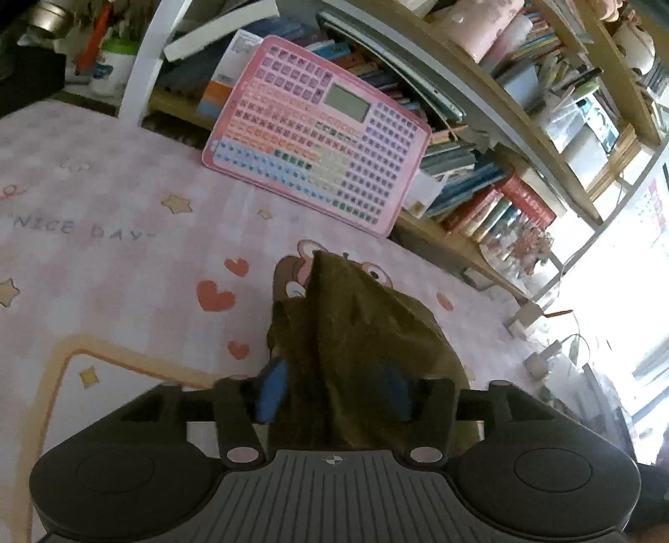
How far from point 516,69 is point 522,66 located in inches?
0.56

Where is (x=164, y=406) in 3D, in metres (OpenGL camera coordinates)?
(-0.050, -0.035, -0.075)

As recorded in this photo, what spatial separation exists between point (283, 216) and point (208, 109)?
0.208 metres

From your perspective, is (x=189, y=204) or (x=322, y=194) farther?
(x=322, y=194)

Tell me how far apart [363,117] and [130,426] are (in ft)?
1.521

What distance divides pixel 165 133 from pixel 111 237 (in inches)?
10.26

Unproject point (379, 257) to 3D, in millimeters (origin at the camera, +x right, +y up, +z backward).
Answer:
(62, 42, -448)

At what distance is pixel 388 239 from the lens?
1.684 ft

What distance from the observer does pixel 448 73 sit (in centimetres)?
43.9

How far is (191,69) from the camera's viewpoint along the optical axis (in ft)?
1.195

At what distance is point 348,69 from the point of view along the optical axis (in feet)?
1.331

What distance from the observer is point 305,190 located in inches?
16.56

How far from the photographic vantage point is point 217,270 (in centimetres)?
25.6

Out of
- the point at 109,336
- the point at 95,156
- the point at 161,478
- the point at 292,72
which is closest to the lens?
the point at 161,478

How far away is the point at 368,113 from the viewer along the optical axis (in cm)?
41.3

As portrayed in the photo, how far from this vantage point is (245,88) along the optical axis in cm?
33.8

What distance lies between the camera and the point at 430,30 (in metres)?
0.304

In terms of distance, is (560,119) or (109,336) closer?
(109,336)

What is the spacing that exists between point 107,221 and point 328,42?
39.8 centimetres

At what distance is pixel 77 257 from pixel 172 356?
0.114 metres

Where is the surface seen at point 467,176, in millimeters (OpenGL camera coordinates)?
(257, 216, -542)

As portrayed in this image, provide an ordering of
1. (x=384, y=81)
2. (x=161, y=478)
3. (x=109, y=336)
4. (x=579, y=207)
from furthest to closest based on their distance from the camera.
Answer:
(x=579, y=207) > (x=384, y=81) > (x=109, y=336) > (x=161, y=478)

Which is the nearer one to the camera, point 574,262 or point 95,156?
point 95,156
